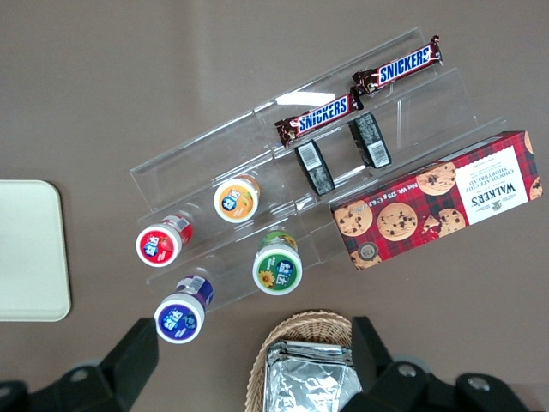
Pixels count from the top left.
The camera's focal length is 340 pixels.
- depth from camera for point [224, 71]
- Approx. 21 inches.
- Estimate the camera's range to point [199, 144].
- Approx. 22 inches.
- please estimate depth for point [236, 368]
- Approx. 24 inches.
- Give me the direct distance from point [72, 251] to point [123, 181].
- Approx. 6 inches.
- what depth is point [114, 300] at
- Approx. 24 inches.
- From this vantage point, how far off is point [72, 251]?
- Approx. 23 inches.
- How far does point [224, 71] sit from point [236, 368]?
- Approx. 20 inches.
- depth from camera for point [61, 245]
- Approx. 23 inches.
